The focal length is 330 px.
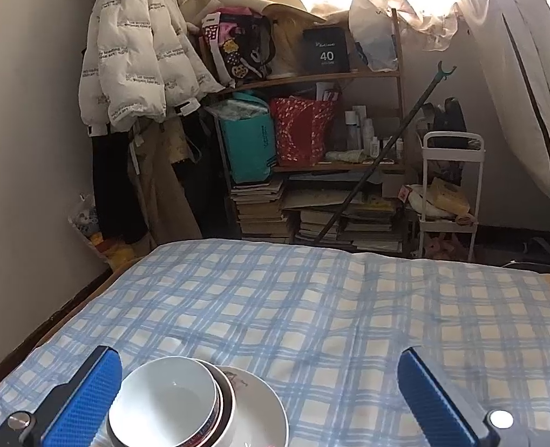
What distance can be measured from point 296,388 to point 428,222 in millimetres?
775

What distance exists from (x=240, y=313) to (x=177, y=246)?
0.34 metres

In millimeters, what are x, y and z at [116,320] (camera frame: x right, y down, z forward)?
(-277, 166, 518)

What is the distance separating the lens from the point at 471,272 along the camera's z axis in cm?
51.6

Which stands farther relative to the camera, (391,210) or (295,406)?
(391,210)

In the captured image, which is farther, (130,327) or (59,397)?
(130,327)

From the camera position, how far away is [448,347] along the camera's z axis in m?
0.38

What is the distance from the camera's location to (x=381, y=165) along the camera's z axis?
108.9cm

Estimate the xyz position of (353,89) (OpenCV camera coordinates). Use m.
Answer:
(0.311, -0.533, 1.224)

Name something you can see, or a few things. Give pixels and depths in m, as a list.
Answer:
- soft bed [369,306]: 0.477 m

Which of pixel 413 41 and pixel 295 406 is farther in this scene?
pixel 413 41

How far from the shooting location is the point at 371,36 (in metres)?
0.94

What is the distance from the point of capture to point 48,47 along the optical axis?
1.01 m

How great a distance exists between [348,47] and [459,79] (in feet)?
1.42

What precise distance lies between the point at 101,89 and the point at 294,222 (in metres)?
0.87

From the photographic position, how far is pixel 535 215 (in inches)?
46.57

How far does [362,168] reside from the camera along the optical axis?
112.6 cm

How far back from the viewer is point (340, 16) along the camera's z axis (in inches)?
40.68
